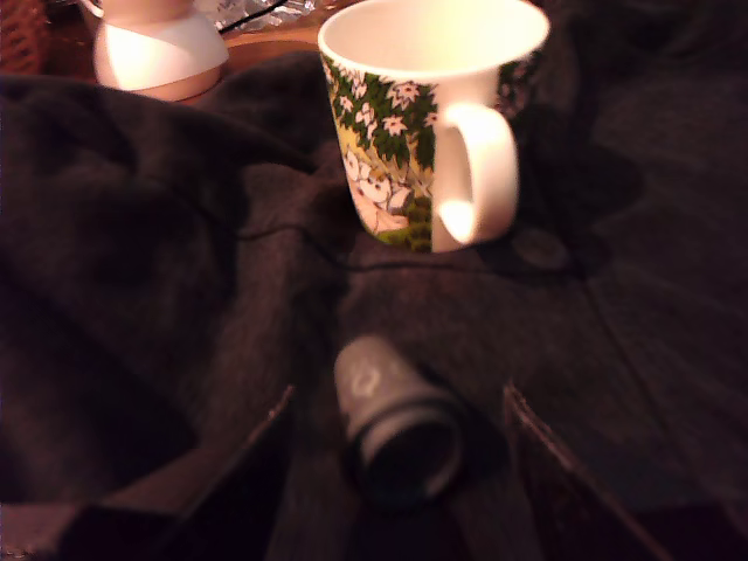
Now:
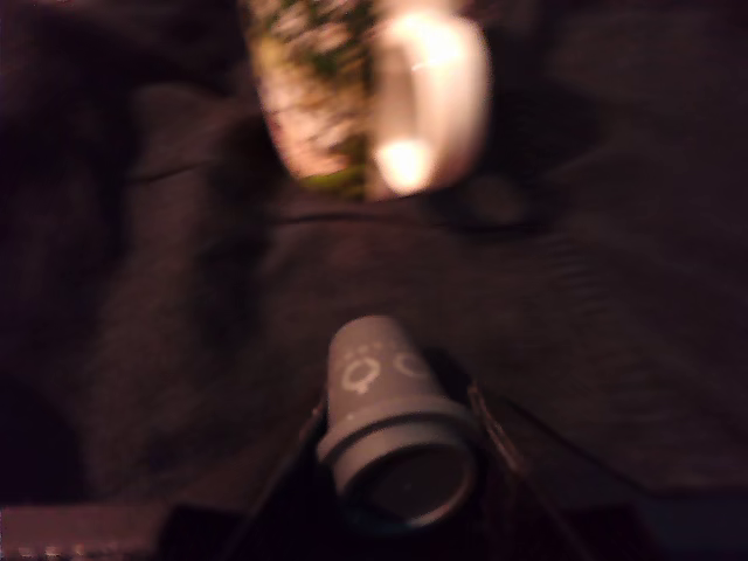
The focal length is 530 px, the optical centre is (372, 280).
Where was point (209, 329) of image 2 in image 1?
[299, 353]
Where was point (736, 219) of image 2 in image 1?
out of view
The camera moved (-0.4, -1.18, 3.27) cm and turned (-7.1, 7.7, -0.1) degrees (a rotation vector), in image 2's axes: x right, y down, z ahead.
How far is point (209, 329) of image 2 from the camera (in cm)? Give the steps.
Same point in image 1: (299, 353)
Lens distortion: small
With the camera's turn undone = (299, 353) rotated by (7.1, -7.7, 0.1) degrees = (225, 288)
Parallax in y = 288 - 329 = -41 px
Pixels from centre = 288 - 280 = 8 px
Depth = (focal length * move down - pixels from centre * move ahead) / parallax = (530 * (-1.18) - 8 * 3.27) / (-41) = (-625.4 - 26.16) / (-41) = -651.56 / (-41) = 15.9 cm
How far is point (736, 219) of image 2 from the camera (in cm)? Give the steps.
Same point in image 1: out of view, so can't triangulate
Depth by eye ≈ 20.9 cm
